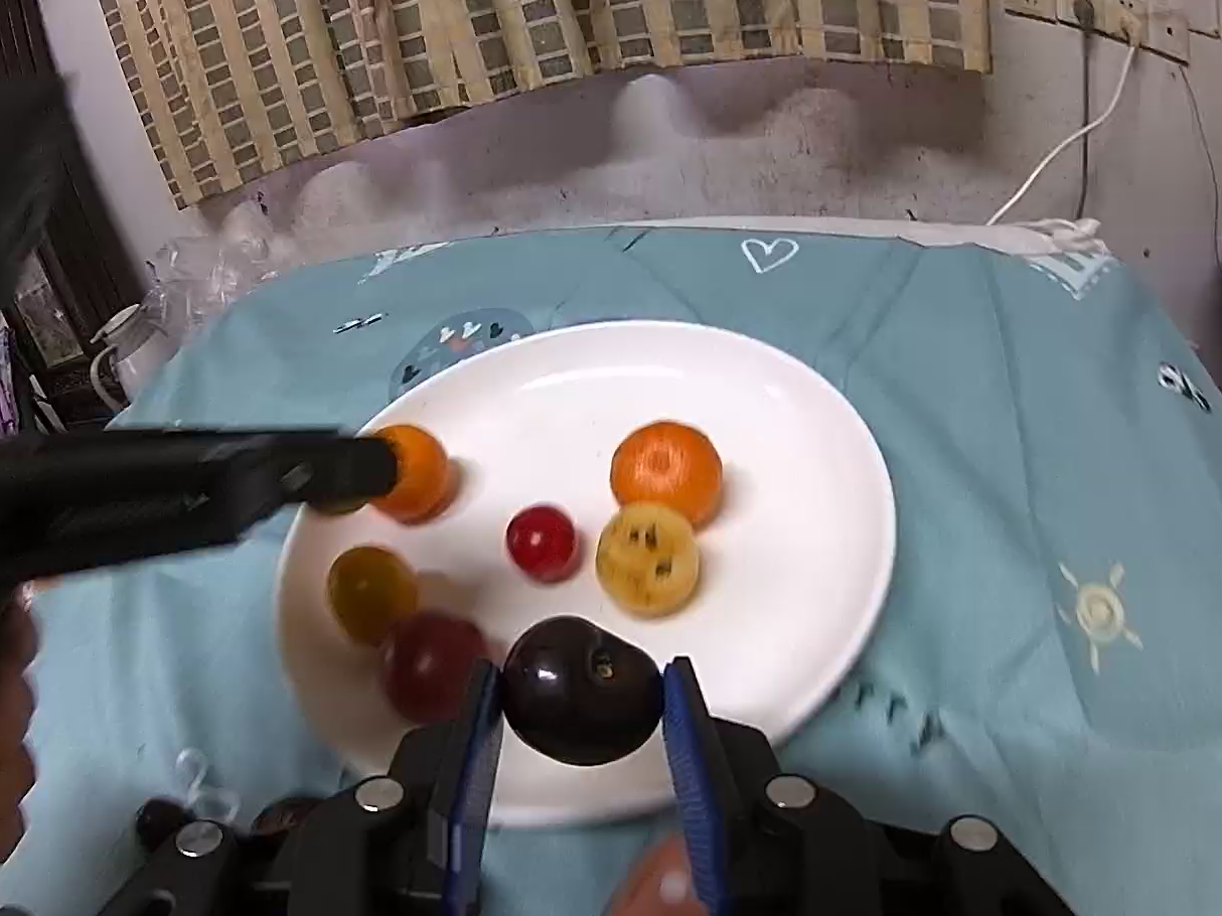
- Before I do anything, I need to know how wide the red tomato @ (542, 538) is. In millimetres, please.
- 31 mm
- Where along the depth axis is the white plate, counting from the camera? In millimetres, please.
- 318 mm
